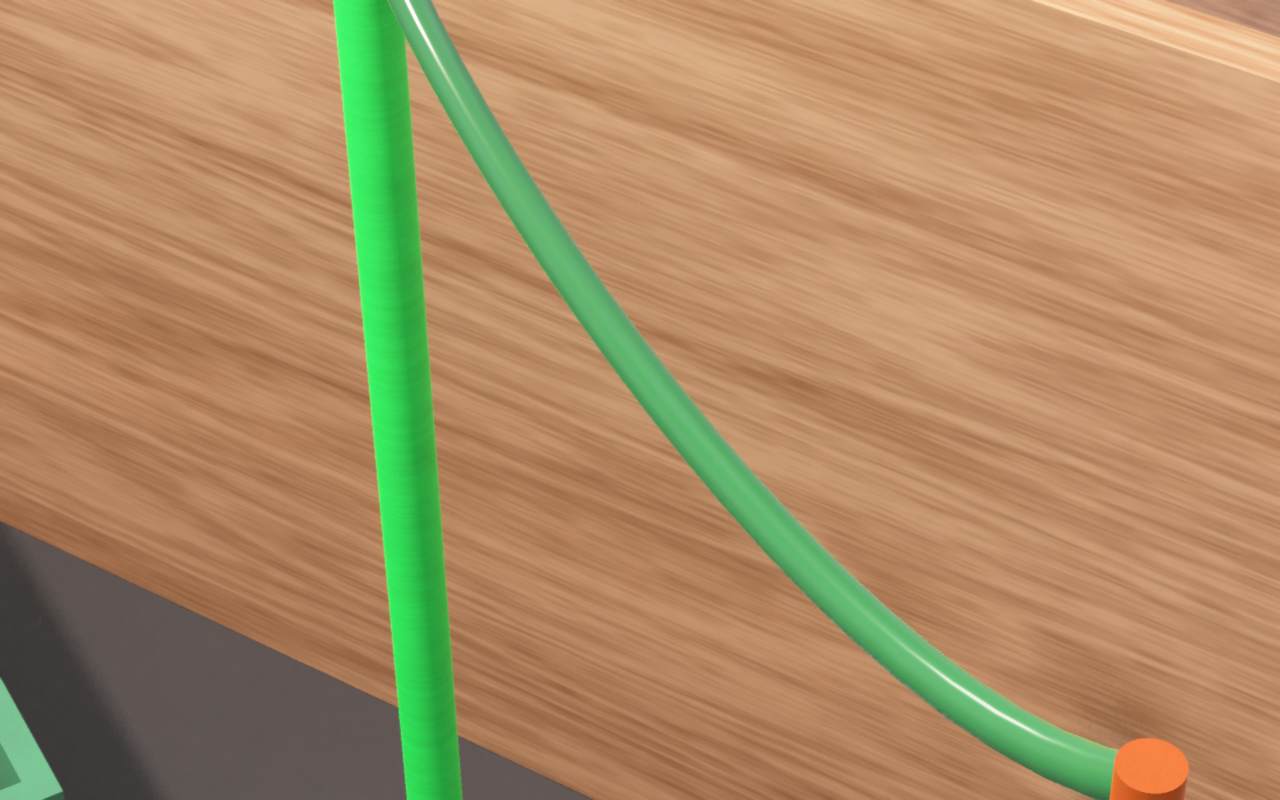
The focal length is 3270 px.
* **distant one of the spot at <985, 750>, the spot at <424, 775>:** spot at <985, 750>
* **distant one of the spot at <287, 29>, the spot at <943, 59>:** spot at <287, 29>
* **distant one of the spot at <637, 320>, the spot at <351, 14>:** spot at <637, 320>
* **the spot at <47, 412> camera distance (metres):** 1.40
* **the spot at <47, 412> to the spot at <351, 14> straight line (metres):** 0.64
